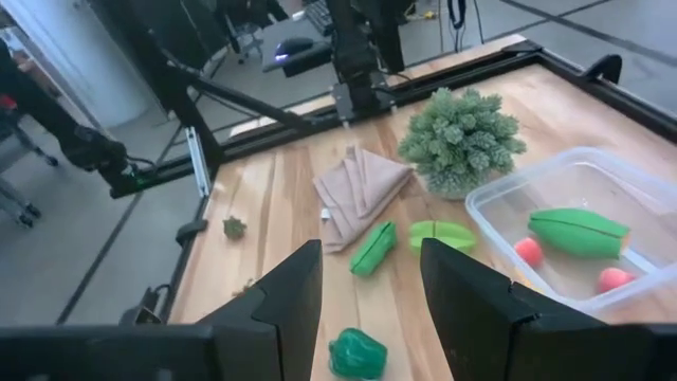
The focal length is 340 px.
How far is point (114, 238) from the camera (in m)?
2.304
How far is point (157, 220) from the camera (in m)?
2.324
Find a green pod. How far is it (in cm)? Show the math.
Location: (579, 232)
Edges: (571, 253), (585, 209)
Apparent span = sqrt((585 - 571)^2 + (253 - 209)^2) = 46 px
Actual span ≈ 4.9 cm
Depth = focal length * actual span / apparent span = 340 * 4.9 / 46 = 36.2 cm
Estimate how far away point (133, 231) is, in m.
2.314
